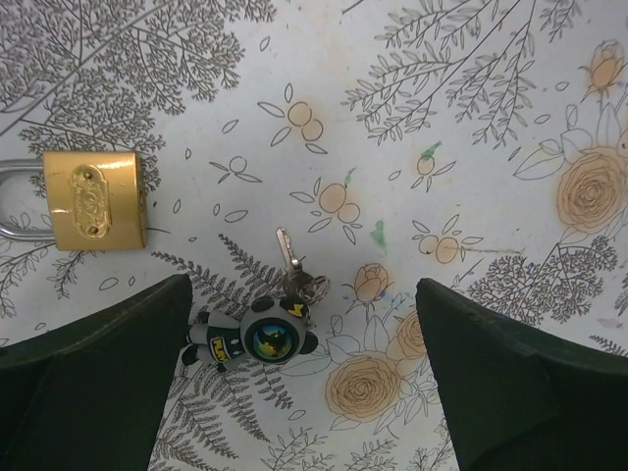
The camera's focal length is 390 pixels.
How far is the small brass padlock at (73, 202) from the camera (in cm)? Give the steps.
Actual size ≈ 3.6 cm
Opposite edges: (73, 151), (73, 249)
Size in pixels = 249 - 151 = 98 px
Distance = focal length * actual size / size in pixels = 390 * 3.6 / 98 = 14.3 cm
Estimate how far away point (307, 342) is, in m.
0.163
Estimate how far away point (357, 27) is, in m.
0.146
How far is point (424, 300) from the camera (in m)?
0.141
